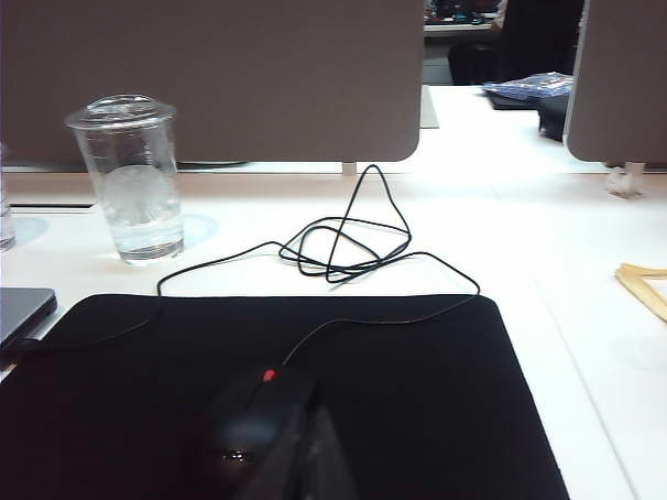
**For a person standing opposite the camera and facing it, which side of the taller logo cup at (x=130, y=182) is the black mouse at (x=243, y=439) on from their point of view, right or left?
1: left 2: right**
1

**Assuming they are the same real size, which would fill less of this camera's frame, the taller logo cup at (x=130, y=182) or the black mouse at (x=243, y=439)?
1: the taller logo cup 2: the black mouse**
1

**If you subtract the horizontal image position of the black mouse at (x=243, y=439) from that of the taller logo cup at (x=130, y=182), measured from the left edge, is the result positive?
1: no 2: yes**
1

